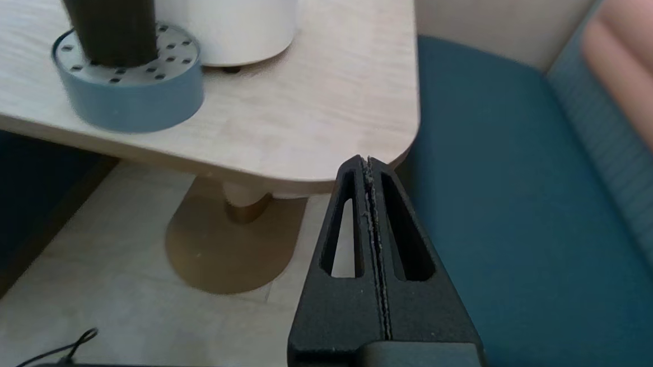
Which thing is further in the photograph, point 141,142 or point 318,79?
point 318,79

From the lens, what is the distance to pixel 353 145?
35.5 centimetres

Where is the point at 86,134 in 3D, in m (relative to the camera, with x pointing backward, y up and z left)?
(-0.311, 0.042, 0.209)

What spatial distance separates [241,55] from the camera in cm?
40.1

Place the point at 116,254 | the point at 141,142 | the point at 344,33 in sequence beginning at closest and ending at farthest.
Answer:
1. the point at 141,142
2. the point at 344,33
3. the point at 116,254

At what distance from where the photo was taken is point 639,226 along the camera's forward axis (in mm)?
762

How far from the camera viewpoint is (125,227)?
108.7 centimetres

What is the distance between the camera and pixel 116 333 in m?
0.89

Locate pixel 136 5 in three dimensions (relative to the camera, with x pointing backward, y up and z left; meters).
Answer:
(-0.282, 0.140, 0.150)

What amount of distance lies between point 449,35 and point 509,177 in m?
0.80

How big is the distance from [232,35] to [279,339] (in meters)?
0.80

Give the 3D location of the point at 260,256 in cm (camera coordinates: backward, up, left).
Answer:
(-113.8, -23.2, 21.1)

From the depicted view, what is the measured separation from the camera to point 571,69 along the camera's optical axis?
112.3 cm

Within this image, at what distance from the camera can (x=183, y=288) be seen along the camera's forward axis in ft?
3.24

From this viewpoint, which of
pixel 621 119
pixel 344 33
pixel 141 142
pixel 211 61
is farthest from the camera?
pixel 621 119

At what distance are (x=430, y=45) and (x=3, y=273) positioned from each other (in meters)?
1.40

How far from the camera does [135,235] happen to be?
1074 millimetres

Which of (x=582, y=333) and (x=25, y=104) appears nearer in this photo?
(x=25, y=104)

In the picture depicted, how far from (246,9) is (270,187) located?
0.19 m

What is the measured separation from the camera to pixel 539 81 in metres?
1.18

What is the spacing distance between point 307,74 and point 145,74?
0.19 m

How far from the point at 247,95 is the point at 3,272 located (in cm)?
89.7
